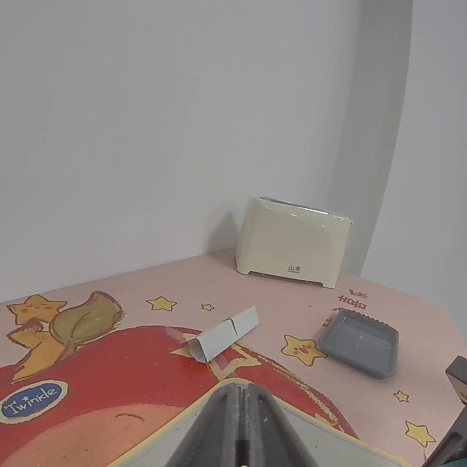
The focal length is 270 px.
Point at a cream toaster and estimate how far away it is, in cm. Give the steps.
Location: (286, 239)
Opposite edges: (284, 277), (301, 205)
Apparent span = √((301 - 284)² + (277 - 205)²) = 74 px
Real span ≈ 15.2 cm
Distance from the camera = focal length · real span / apparent span = 270 · 15.2 / 74 = 55.5 cm
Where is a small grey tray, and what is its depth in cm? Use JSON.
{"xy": [357, 340], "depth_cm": 36.0}
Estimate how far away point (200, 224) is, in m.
0.58
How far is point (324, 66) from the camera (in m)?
0.90
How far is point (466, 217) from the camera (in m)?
1.01
